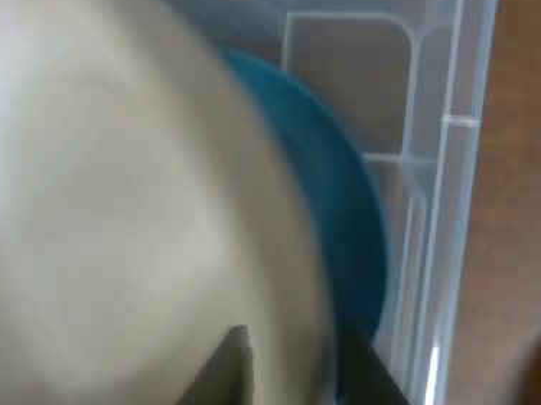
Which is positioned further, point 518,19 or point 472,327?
point 472,327

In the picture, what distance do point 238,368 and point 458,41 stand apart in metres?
0.213

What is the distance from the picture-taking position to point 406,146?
0.246 m

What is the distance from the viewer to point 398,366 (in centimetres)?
26.6

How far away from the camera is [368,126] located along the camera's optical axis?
248mm

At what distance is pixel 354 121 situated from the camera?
250 mm

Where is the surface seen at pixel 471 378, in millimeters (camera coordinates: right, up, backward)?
(110, -96, -256)

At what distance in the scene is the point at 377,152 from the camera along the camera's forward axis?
249mm

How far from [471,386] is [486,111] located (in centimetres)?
14.9

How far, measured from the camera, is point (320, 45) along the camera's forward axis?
0.248m

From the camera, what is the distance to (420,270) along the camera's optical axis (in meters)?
0.254

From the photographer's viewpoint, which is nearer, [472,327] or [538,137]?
[538,137]

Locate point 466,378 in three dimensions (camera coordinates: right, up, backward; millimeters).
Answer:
(107, -96, -257)

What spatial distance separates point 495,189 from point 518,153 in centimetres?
2.1

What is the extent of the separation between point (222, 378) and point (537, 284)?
8.65 inches

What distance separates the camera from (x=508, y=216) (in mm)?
239

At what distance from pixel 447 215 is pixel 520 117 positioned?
6.1 centimetres

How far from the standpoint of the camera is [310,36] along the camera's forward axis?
0.248 m

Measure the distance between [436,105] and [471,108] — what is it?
17 mm

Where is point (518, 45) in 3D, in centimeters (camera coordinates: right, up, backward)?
(12.4, 7.9, -22.6)
